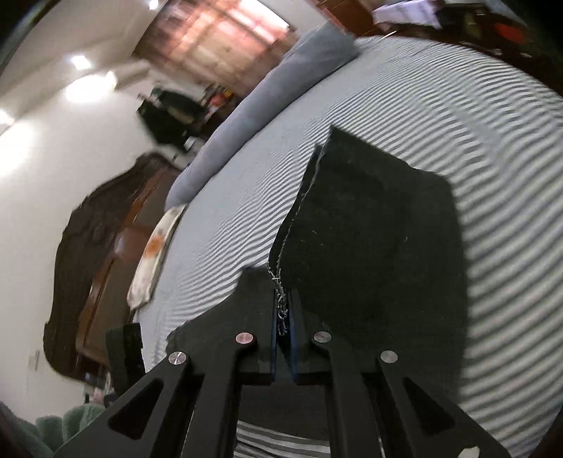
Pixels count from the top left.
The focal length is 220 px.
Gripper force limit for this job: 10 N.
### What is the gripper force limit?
10 N

### How far is the long grey bolster at (264,95) from where the picture was taken, in inches?
About 31.6 inches from the camera.

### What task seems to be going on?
Handling or folding dark cloth on a bed

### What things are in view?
Striped bedding, dark cloth, long grey bolster, small pillow, brown headboard or chair-like furniture, curtain, gripper

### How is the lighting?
The room is lit by bright ceiling lights at the upper left, with the dark cloth in the middle showing little detail.

